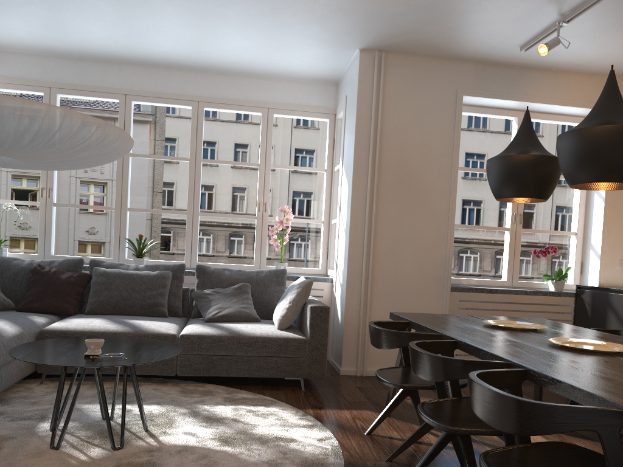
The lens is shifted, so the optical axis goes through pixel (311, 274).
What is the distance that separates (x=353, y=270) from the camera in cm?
464

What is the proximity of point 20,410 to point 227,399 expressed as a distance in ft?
4.09

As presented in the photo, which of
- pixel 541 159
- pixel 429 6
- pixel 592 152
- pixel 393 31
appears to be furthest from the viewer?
pixel 393 31

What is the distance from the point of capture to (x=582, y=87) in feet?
16.0

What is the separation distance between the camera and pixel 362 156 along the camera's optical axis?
461 cm

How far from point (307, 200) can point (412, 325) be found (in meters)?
55.8

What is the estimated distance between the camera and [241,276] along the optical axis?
190 inches

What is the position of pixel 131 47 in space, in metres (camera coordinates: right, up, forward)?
(-1.61, 2.03, 4.82)

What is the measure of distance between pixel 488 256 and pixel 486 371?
2003 inches

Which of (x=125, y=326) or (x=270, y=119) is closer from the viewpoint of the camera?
(x=125, y=326)

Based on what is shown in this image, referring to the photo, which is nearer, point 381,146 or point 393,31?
point 393,31

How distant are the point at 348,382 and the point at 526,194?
7.09 feet

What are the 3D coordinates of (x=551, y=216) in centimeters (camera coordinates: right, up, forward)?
(2198, 529, 4928)

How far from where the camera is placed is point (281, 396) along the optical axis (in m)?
3.88

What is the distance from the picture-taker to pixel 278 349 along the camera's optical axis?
3.99m

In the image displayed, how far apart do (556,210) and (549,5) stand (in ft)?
165

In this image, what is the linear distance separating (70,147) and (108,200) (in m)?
60.0

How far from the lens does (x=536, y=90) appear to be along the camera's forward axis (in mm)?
4809

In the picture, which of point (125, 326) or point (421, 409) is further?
point (125, 326)

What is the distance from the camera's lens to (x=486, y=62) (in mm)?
4705

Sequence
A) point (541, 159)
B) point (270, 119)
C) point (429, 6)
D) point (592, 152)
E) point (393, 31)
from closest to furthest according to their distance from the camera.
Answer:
1. point (592, 152)
2. point (541, 159)
3. point (429, 6)
4. point (393, 31)
5. point (270, 119)

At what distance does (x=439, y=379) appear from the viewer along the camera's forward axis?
2093mm

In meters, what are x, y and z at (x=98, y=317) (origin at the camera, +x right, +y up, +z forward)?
(-1.69, -0.34, 4.26)
